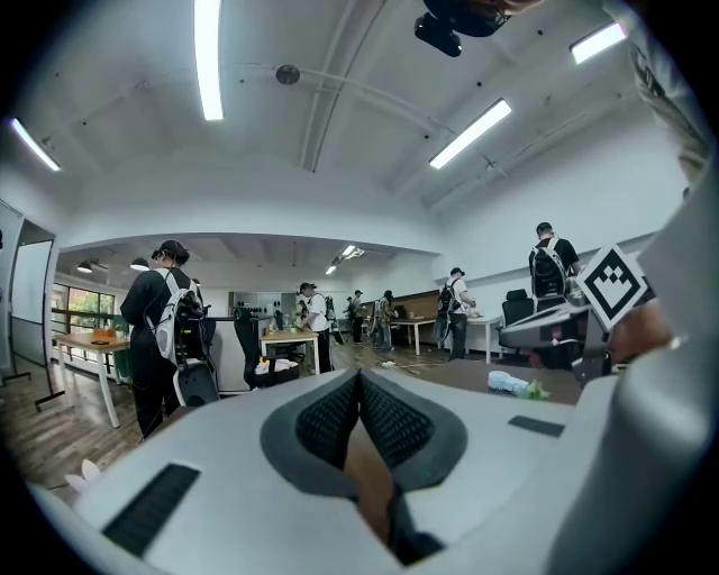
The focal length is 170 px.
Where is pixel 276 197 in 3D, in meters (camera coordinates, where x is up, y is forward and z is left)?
(1.336, 2.220, 1.206)

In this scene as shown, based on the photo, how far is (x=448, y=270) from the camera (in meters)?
3.266

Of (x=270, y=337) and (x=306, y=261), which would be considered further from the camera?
(x=306, y=261)

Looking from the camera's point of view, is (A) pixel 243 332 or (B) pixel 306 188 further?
(B) pixel 306 188

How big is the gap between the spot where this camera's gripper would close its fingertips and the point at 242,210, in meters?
2.744

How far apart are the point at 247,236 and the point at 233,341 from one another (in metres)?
1.427

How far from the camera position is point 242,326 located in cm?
150.2

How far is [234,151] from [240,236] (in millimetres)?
1492

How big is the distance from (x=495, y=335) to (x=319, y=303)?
3.078 m

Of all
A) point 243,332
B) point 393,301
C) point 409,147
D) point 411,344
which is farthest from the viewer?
point 393,301

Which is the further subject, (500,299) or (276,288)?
(276,288)

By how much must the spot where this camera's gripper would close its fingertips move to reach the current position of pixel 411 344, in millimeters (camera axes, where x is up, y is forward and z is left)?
(-1592, 4458, -1521)

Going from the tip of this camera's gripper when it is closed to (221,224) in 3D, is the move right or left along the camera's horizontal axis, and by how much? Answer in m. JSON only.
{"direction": "left", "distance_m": 1.864}

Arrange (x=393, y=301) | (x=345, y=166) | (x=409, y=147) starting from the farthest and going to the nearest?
1. (x=393, y=301)
2. (x=345, y=166)
3. (x=409, y=147)

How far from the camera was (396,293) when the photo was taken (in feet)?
16.992

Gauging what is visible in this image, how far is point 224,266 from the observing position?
208.16 inches

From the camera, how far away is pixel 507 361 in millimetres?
2070

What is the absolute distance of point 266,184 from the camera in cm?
217.2

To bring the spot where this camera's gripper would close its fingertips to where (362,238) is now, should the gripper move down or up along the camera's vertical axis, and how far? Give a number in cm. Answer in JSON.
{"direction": "up", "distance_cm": 82.6}

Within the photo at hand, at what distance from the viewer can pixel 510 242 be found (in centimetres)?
215.3

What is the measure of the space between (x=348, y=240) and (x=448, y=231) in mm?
2258

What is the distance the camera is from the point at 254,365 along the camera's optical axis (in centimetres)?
148.8

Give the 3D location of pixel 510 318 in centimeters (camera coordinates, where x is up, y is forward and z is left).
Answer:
(-49.9, 210.0, -238.1)

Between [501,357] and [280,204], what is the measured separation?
4.333 m

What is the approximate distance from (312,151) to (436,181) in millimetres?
2244

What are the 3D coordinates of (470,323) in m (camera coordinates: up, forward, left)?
(-0.624, 2.487, -1.862)

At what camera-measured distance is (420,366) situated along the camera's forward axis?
2.754 metres
